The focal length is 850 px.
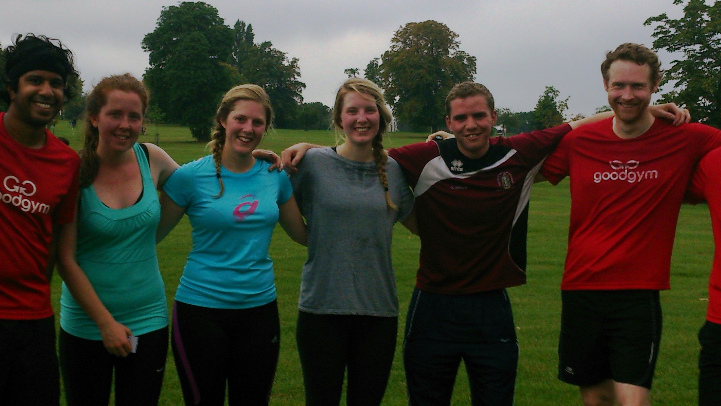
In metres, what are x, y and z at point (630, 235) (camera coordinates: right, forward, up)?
(1.42, 4.50, -0.17)

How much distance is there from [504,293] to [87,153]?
237cm

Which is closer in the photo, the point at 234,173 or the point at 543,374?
the point at 234,173

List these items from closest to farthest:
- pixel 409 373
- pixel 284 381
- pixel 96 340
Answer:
1. pixel 96 340
2. pixel 409 373
3. pixel 284 381

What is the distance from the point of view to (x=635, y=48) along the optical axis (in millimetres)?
4576

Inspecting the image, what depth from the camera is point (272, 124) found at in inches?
181

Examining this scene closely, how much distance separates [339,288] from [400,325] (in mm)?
6747

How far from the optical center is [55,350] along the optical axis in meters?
3.78

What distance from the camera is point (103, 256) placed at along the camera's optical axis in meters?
4.06

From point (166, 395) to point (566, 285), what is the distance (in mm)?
4151

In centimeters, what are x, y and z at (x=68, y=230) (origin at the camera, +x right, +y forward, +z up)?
(-135, 393, -13)

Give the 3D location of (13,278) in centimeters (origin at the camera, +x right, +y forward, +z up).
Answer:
(-149, 366, -33)

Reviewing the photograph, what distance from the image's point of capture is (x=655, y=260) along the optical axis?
445 cm

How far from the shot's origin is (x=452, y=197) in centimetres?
471

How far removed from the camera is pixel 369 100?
457 centimetres

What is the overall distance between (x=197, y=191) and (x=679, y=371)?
20.2 feet

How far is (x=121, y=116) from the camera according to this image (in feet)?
13.4

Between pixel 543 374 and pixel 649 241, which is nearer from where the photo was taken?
pixel 649 241

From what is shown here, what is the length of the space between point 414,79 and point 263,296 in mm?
76327

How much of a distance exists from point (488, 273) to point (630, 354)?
0.85m

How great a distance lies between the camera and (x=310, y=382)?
4542 mm

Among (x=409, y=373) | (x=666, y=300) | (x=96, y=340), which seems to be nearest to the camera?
(x=96, y=340)
